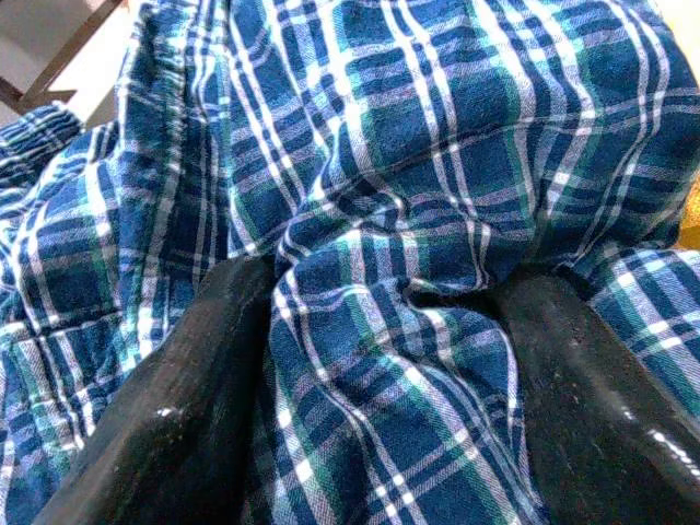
sensor-to-pixel (327, 463) distance - 7.1 cm.
pixel (623, 152) camera depth - 8.2 cm.
estimated 3D distance, pixel (327, 463) to pixel (658, 133) - 8.4 cm.
pixel (658, 133) z distance from camera - 8.2 cm.
pixel (652, 225) z distance from camera - 9.0 cm.
distance camera to pixel (601, 152) - 8.1 cm.
